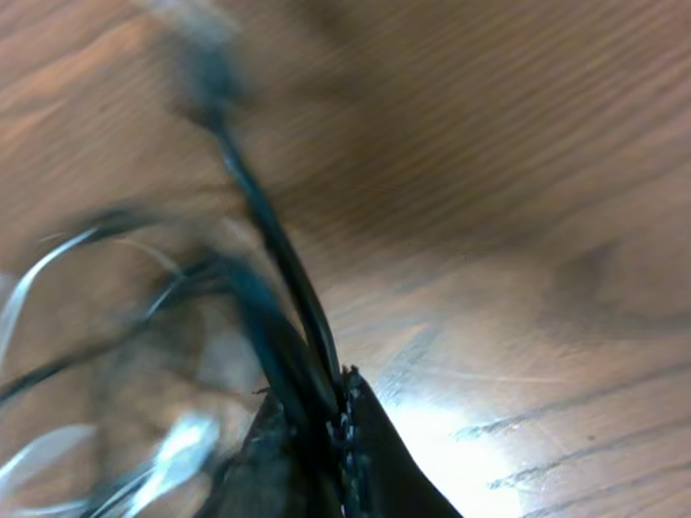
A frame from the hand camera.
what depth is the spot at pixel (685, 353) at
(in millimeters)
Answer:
195 millimeters.
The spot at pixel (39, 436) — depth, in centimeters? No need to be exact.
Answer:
22 centimeters.
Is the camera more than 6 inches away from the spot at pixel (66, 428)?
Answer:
Yes.
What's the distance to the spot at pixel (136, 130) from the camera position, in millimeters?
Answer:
219 millimeters.
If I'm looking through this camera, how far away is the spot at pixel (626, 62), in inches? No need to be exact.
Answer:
8 inches.
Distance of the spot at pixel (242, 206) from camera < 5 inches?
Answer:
No.
